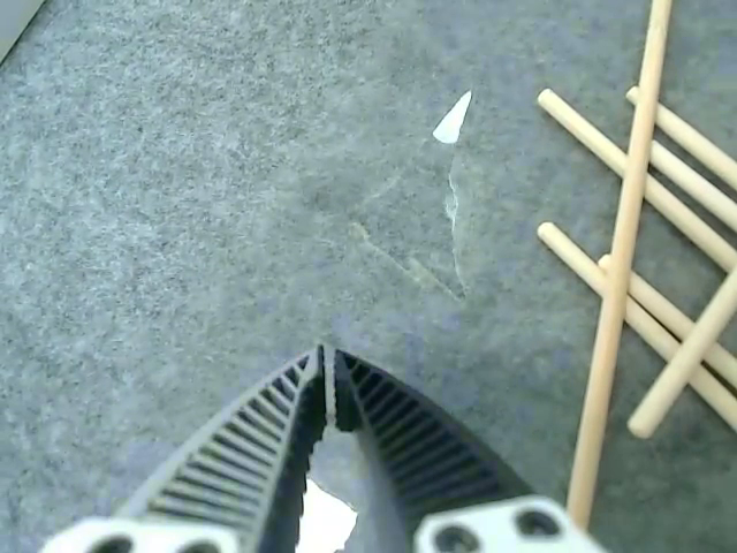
[request] camera-to-point [468, 19] minus camera-to-point [328, 464] (cm)? Reply in plain English.
[reply] Around 2.4 cm deeper.
[request] camera-to-scrap near [451, 118] minus camera-to-point [422, 463] (cm)? Reply in plain English.
[reply] Around 6.7 cm deeper.
[request] If you measured straight from point [242, 195] to the scrap near [451, 118] with a ruler, what would you get (cm)? Reply in plain English.
[reply] They're about 6.8 cm apart.
